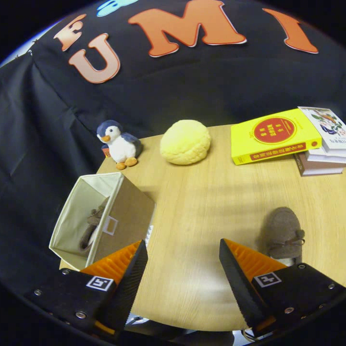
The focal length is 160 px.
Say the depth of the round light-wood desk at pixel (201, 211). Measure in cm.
39.7 centimeters, roughly.

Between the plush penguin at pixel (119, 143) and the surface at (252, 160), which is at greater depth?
The plush penguin at pixel (119, 143) is the farther one.

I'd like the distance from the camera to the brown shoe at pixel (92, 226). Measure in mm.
The brown shoe at pixel (92, 226) sits about 406 millimeters away.

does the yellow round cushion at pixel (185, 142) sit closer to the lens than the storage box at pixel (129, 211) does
nope

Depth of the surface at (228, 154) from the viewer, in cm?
Depth: 49.0 centimeters.

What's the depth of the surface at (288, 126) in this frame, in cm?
It's 35.4 centimeters away.

